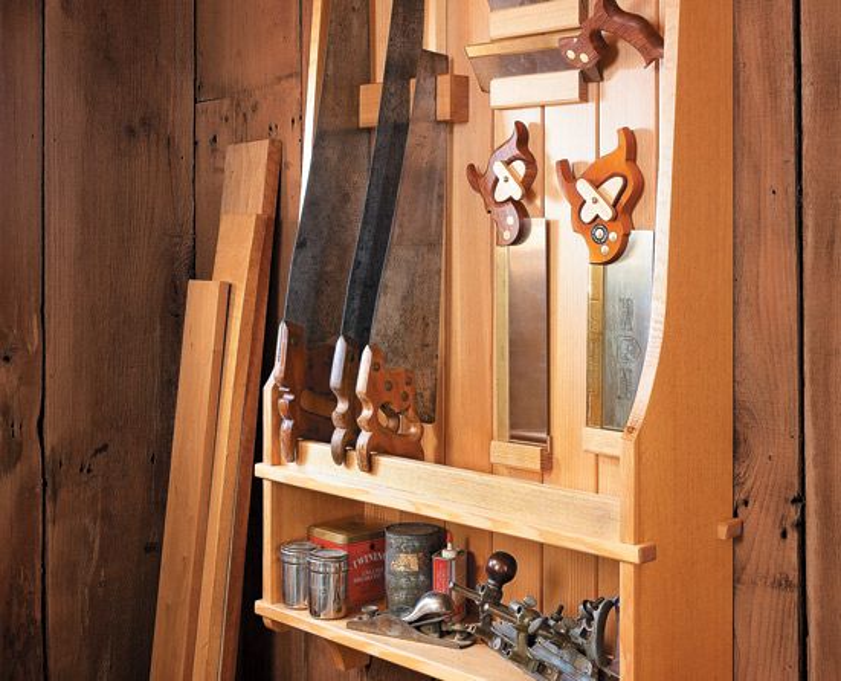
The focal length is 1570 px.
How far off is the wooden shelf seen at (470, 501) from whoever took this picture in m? around 1.74 m
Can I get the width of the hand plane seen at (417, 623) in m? around 0.05 m
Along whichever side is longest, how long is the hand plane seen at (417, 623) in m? around 0.15 m
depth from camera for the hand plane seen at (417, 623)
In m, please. around 1.85 m
